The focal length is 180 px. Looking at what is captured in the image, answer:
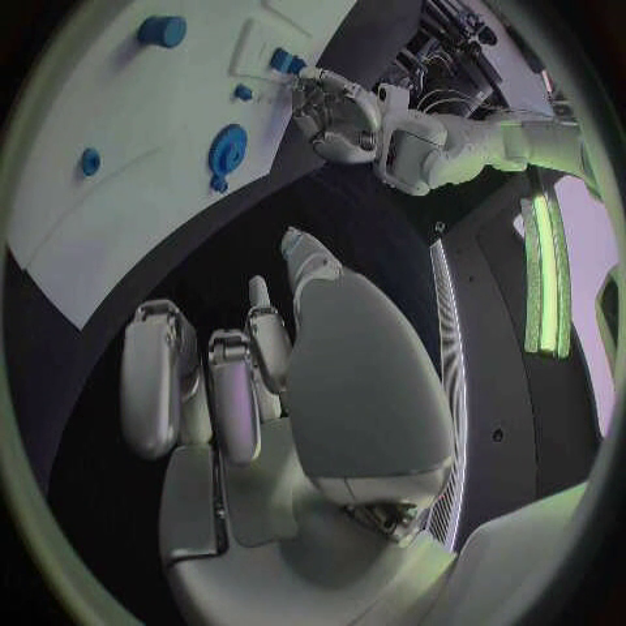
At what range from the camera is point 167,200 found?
0.150m

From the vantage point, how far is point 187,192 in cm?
17.2

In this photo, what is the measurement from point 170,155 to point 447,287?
2062 mm

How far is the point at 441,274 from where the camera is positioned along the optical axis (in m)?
1.603

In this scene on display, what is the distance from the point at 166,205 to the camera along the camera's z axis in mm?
152

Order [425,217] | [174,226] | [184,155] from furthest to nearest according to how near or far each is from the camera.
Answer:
[425,217]
[174,226]
[184,155]

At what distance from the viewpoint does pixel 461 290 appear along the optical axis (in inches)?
50.91

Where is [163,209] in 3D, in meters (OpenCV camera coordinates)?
(-0.170, -0.097, 0.152)

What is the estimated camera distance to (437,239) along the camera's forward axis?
1.889 metres

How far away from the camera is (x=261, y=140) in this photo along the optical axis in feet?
0.759

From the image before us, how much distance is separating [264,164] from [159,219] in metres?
0.219

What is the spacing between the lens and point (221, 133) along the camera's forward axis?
0.154 m

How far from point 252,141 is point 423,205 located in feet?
7.641

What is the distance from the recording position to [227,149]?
0.169m

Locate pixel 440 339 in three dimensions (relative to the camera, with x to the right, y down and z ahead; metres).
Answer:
(1.173, 0.198, 1.293)

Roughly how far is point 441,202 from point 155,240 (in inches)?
100.51

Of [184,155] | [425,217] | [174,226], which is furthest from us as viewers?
[425,217]

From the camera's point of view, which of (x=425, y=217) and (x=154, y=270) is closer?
(x=154, y=270)

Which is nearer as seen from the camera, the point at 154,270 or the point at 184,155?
the point at 184,155

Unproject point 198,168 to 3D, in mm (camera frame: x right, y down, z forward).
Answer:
(-134, -141, 164)

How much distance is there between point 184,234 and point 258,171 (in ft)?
0.560

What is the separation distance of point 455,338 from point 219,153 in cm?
170.9

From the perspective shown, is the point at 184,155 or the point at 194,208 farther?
the point at 194,208
